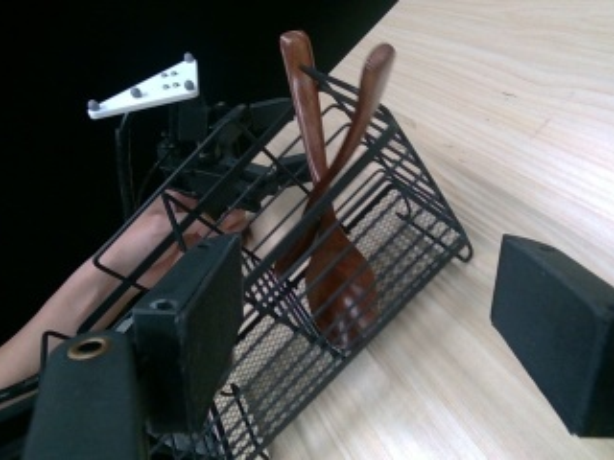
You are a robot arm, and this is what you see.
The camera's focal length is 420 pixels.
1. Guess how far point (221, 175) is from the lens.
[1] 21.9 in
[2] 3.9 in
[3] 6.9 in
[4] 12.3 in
4
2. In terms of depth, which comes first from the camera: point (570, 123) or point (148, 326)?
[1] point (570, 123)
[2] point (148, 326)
2
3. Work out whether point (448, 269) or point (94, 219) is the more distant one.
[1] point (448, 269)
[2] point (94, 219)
2
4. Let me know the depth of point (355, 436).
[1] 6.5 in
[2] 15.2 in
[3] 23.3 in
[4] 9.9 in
4
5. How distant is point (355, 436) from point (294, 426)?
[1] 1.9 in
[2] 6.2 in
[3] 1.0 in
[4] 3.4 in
1
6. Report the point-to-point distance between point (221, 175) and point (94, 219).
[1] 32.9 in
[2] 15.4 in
1
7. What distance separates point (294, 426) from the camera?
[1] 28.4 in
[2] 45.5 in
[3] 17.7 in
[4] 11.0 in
4
